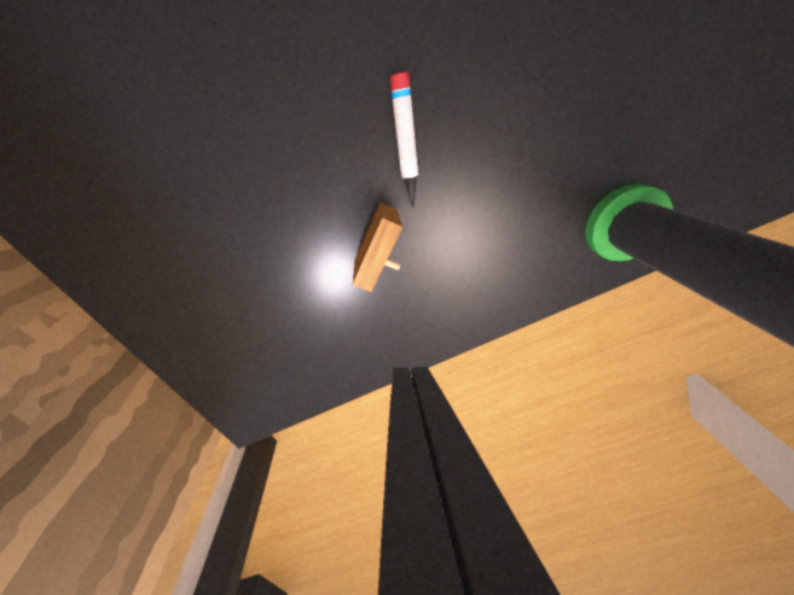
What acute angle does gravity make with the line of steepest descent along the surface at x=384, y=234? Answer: Approx. 89°.
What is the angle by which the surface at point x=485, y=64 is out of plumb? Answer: Approx. 90°.
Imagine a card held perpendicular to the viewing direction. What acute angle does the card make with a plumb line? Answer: Approx. 63°.
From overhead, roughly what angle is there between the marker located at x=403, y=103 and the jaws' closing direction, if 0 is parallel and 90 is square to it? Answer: Approx. 82°.
